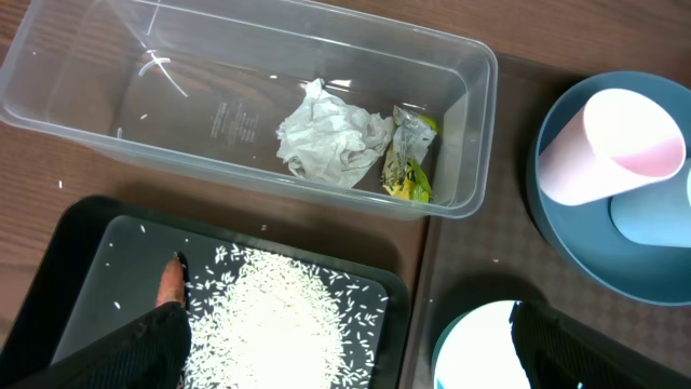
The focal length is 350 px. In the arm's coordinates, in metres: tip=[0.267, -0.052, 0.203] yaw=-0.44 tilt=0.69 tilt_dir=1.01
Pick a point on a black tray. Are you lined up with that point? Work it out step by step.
Black tray: pixel (94, 223)
Where the gripper would land if it went straight down: (321, 289)
Error right in the image: about -0.188 m
Error up in the image: about 0.051 m
Image right, in the arm's axes = (cos(yaw), sin(yaw)) = (cos(-0.44), sin(-0.44)) = (0.905, -0.426)
Image up, in the arm's axes = (-sin(yaw), cos(yaw)) = (0.426, 0.905)
Move = error right * image right + error up * image up = -0.188 * (0.905, -0.426) + 0.051 * (0.426, 0.905) = (-0.148, 0.126) m
Goal = tip + move = (0.267, -0.052) + (-0.148, 0.126) = (0.119, 0.074) m
Length of the move = sqrt((-0.148)^2 + 0.126^2) = 0.194 m
Lined up (within 0.02 m)? 0.194 >= 0.02, so no
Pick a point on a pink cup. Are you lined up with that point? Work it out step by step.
Pink cup: pixel (620, 120)
Where the gripper would land if it went straight down: (321, 289)
Error right in the image: about 0.224 m
Error up in the image: about 0.130 m
Image right, in the arm's axes = (cos(yaw), sin(yaw)) = (cos(-0.44), sin(-0.44)) = (0.905, -0.426)
Image up, in the arm's axes = (-sin(yaw), cos(yaw)) = (0.426, 0.905)
Move = error right * image right + error up * image up = 0.224 * (0.905, -0.426) + 0.130 * (0.426, 0.905) = (0.258, 0.022) m
Goal = tip + move = (0.267, -0.052) + (0.258, 0.022) = (0.525, -0.030) m
Length of the move = sqrt(0.258^2 + 0.022^2) = 0.259 m
Lined up (within 0.02 m)? 0.259 >= 0.02, so no
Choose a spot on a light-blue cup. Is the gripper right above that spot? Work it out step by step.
Light-blue cup: pixel (651, 210)
Where the gripper would land if it went straight down: (321, 289)
Error right in the image: about 0.264 m
Error up in the image: about 0.066 m
Image right, in the arm's axes = (cos(yaw), sin(yaw)) = (cos(-0.44), sin(-0.44)) = (0.905, -0.426)
Image up, in the arm's axes = (-sin(yaw), cos(yaw)) = (0.426, 0.905)
Move = error right * image right + error up * image up = 0.264 * (0.905, -0.426) + 0.066 * (0.426, 0.905) = (0.267, -0.053) m
Goal = tip + move = (0.267, -0.052) + (0.267, -0.053) = (0.534, -0.105) m
Length of the move = sqrt(0.267^2 + (-0.053)^2) = 0.272 m
Lined up (within 0.02 m)? 0.272 >= 0.02, so no
